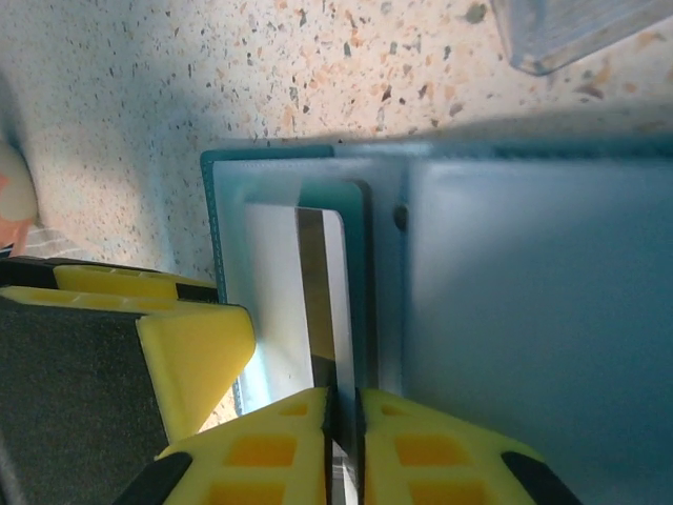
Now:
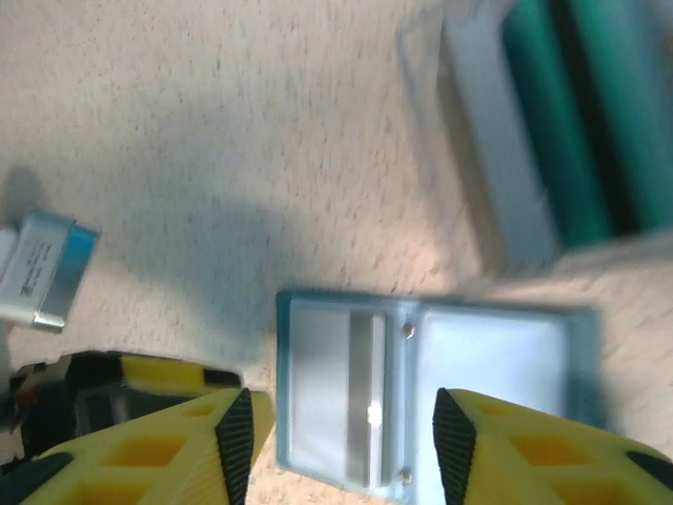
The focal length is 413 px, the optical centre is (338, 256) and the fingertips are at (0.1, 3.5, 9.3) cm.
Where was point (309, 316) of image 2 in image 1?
[242, 207]
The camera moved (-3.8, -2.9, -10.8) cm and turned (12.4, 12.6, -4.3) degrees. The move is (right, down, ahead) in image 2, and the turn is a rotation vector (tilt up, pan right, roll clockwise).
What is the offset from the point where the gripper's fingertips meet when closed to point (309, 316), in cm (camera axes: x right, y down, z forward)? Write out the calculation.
Match in image 1: (242, 207)
Lens distortion: small
Corrected for the turn = (242, 207) rotated by (-12.4, -12.6, 4.3) degrees = (141, 285)
Parallax in x = 141 - 309 = -168 px
Pixels from centre = 141 - 338 = -197 px
Depth = (focal length × move right - pixels from centre × move ahead) / parallax = (413 × (-3.8) - (-197) × (-10.8)) / (-168) = (-1569.4 - 2127.6) / (-168) = -3697 / (-168) = 22.0 cm
Right of the camera = (x - centre x) × depth / focal length = (309 - 338) × 22.0 / 413 = -1.5 cm
Down from the camera = (y - centre y) × depth / focal length = (316 - 256) × 22.0 / 413 = 3.2 cm
From the fingertips = (right, down, depth) - fingertips = (-1.5, 3.2, 22.0) - (0.1, 3.5, 9.3) = (-1.6, -0.3, 12.7) cm
Between the fingers? no
